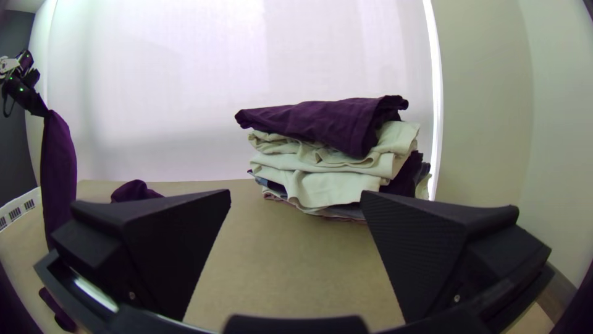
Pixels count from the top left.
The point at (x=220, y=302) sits 17.7 cm from the camera.
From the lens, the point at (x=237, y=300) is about 18.3 cm away.
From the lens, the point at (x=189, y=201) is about 6.8 cm away.
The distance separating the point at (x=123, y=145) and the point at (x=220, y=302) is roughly 77.7 cm.
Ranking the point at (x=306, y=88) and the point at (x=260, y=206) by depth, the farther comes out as the point at (x=306, y=88).
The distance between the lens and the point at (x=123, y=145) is 63.5 cm.
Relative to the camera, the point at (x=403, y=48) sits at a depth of 59.8 cm.
